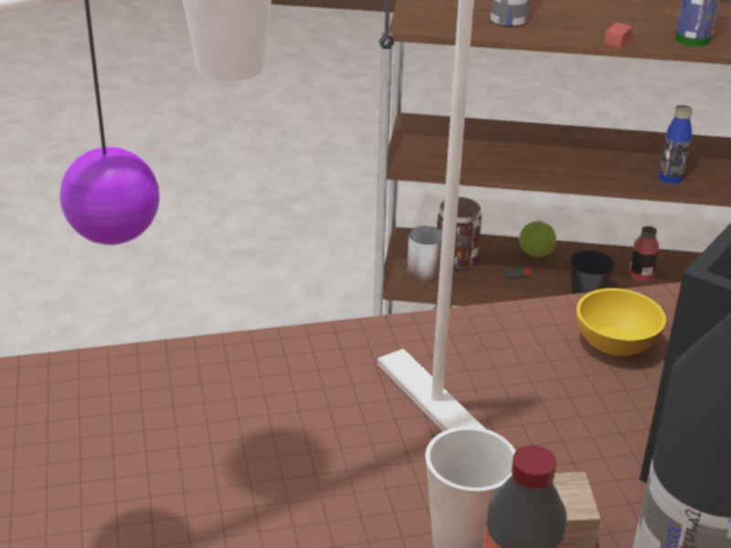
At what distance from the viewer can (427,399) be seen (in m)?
1.079

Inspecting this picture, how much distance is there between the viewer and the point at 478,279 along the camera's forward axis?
232.3cm

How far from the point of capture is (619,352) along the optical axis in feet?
3.723

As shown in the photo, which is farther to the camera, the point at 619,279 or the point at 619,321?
the point at 619,279

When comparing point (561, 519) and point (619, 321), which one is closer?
point (561, 519)

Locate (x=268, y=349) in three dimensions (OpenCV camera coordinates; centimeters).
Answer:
(-9.7, 7.5, 115.6)

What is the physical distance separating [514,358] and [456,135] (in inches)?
12.27

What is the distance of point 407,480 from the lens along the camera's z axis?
3.302 ft

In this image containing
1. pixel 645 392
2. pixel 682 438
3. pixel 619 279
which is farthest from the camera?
pixel 619 279

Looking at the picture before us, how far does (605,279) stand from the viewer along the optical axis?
2220 mm

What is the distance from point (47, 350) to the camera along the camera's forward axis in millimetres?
2557

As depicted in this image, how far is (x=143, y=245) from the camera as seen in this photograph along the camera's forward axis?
9.582 ft

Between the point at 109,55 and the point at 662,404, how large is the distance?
3247 mm

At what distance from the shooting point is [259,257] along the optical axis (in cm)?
288.7

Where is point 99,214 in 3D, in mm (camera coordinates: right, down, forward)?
(-174, -39, 756)

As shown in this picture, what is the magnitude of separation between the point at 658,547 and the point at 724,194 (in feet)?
4.551

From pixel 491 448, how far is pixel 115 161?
14.89 inches
